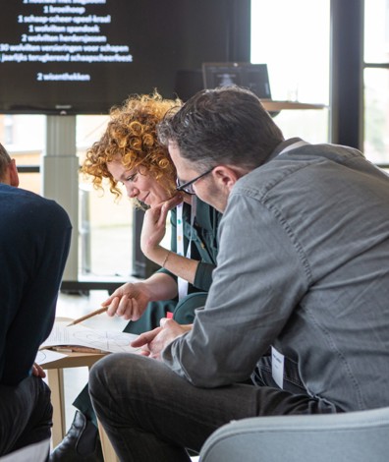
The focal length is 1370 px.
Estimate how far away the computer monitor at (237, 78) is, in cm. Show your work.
Opposite edges: (203, 78), (269, 81)
Actual size: about 29.3 cm
Apparent size = sqrt((269 - 203)^2 + (81 - 78)^2) = 66 px
Distance = focal length * actual size / apparent size = 1370 * 29.3 / 66 = 608.2 cm
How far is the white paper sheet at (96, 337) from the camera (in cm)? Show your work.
Opposite edges: (42, 344), (139, 350)
Actual size: about 26.0 cm
Apparent size = sqrt((139 - 42)^2 + (350 - 344)^2) = 97 px
Distance = focal length * actual size / apparent size = 1370 * 26.0 / 97 = 367.2 cm
